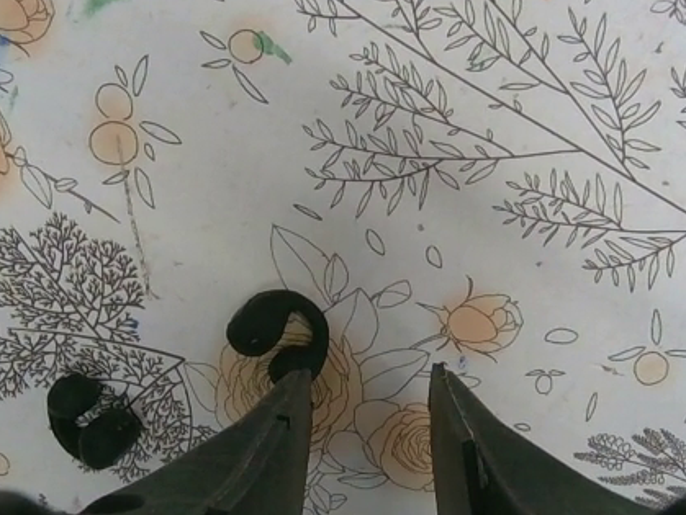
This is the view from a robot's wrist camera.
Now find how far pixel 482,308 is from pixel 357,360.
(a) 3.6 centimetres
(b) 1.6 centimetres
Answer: a
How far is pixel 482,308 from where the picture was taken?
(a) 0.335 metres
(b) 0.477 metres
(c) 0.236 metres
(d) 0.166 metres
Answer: d
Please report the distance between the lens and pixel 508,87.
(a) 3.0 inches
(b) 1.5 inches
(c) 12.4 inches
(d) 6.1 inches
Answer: d
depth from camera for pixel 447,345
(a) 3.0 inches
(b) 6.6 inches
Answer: b
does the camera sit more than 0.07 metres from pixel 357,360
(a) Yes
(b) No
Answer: a
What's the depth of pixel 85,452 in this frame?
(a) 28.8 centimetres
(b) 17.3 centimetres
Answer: b
